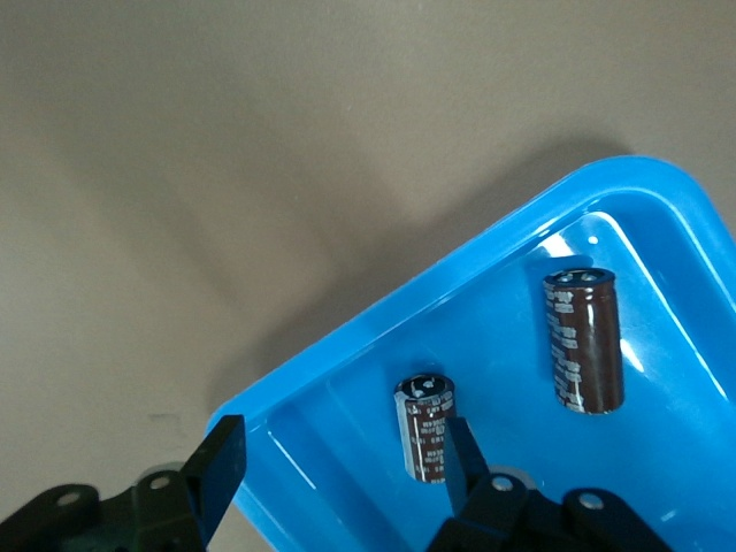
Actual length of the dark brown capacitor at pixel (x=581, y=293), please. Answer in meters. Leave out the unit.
0.06
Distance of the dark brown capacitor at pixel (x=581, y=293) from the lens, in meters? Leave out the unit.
0.19
